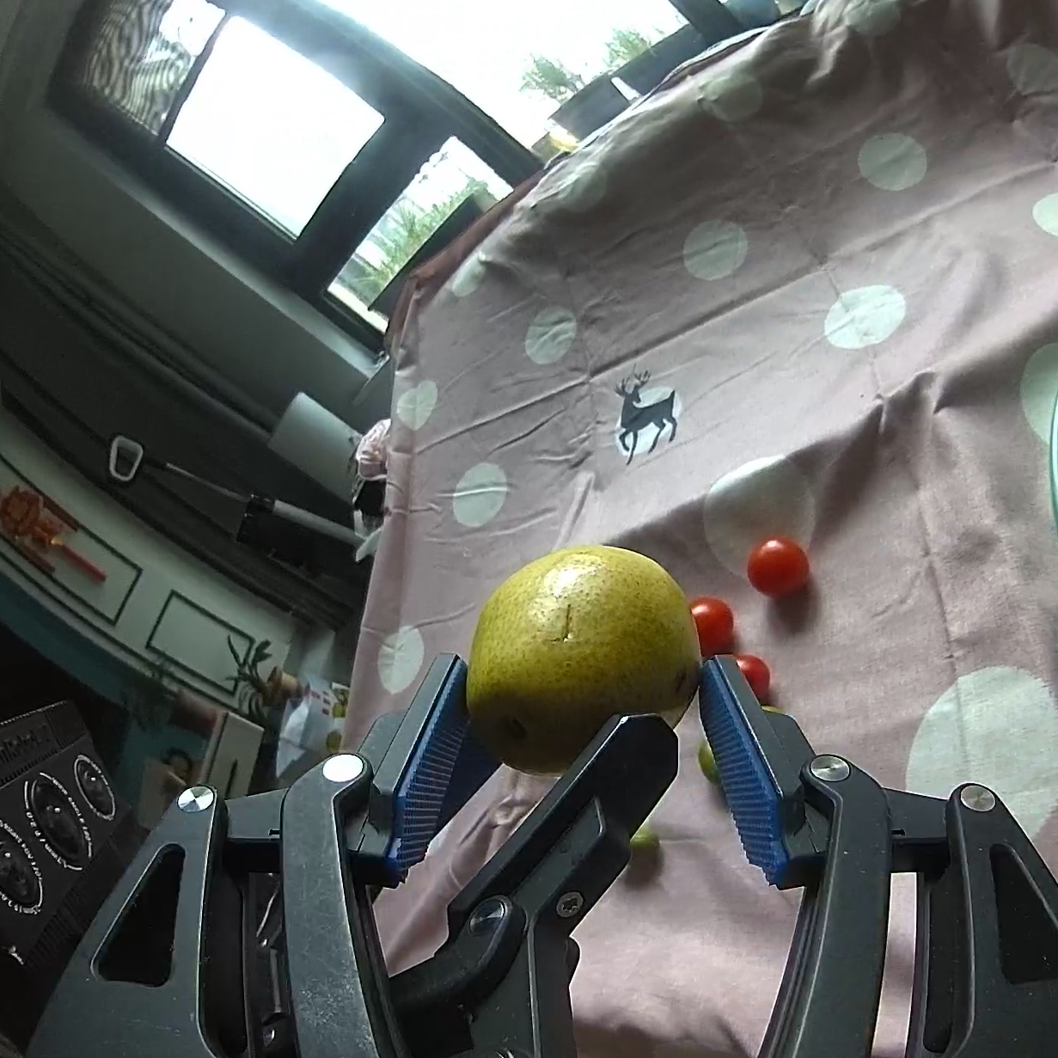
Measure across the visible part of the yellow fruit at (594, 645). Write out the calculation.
True size ≈ 5.1 cm
Endpoints: (466, 700), (687, 606)
Size in the image = √((687 - 466)² + (700 - 606)²) = 240 px
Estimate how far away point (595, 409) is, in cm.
49.1
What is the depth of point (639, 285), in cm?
48.9
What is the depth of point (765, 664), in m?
0.233
